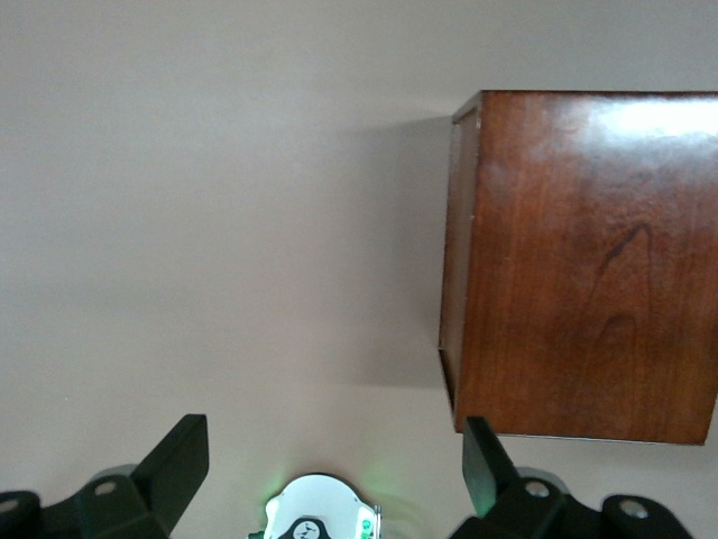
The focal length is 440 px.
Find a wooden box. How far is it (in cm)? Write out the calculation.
Location: (579, 298)
Opposite edges: (578, 436), (581, 92)
Size in pixels = √((581 - 578)² + (436 - 92)²) = 344 px
Physical size ≈ 33.8 cm
Depth = focal length × physical size / size in pixels = 440 × 33.8 / 344 = 43.2 cm
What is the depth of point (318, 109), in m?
0.597
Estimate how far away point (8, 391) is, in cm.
74.1
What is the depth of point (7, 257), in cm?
68.3
